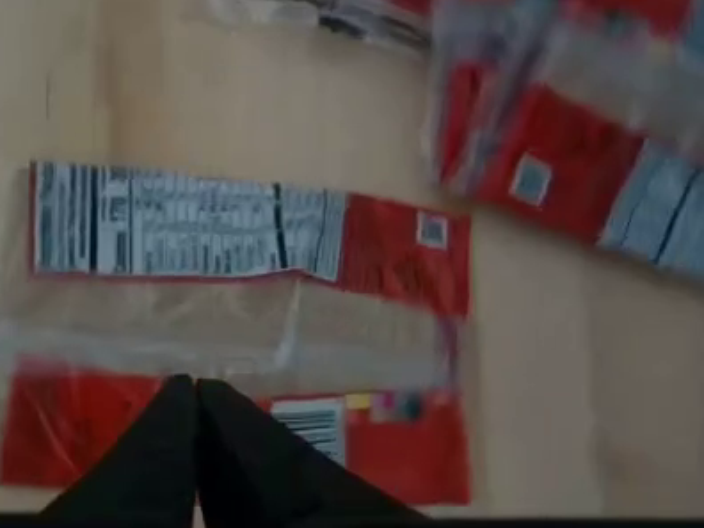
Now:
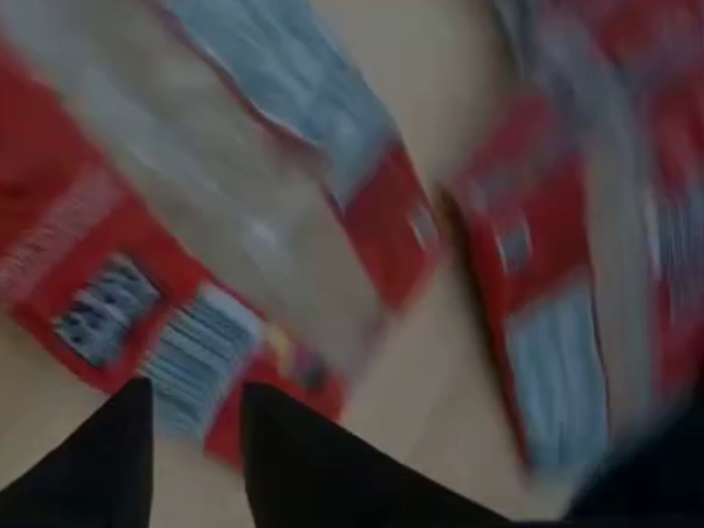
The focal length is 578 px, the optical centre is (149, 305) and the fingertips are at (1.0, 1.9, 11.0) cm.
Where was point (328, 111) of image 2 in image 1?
[290, 235]
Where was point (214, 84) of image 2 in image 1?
[177, 288]
